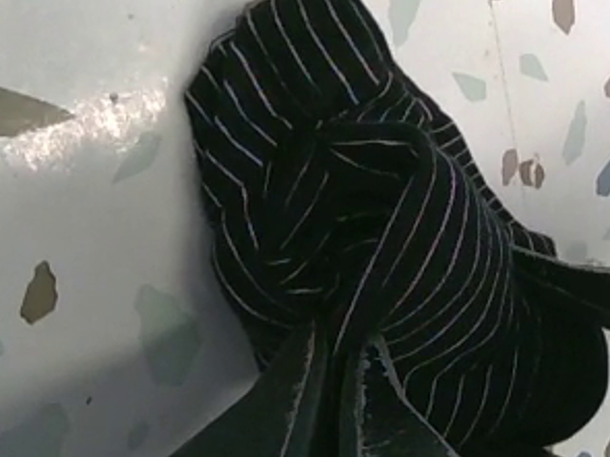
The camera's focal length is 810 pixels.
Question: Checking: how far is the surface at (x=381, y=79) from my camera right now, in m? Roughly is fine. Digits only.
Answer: 0.16

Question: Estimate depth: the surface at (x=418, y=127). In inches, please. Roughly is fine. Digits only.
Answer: 6

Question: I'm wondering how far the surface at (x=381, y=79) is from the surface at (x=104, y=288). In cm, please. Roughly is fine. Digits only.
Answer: 6

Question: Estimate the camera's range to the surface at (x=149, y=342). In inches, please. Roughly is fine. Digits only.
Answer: 6

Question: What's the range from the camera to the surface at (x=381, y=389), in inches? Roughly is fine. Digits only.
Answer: 4

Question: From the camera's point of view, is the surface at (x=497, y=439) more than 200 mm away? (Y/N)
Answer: N.

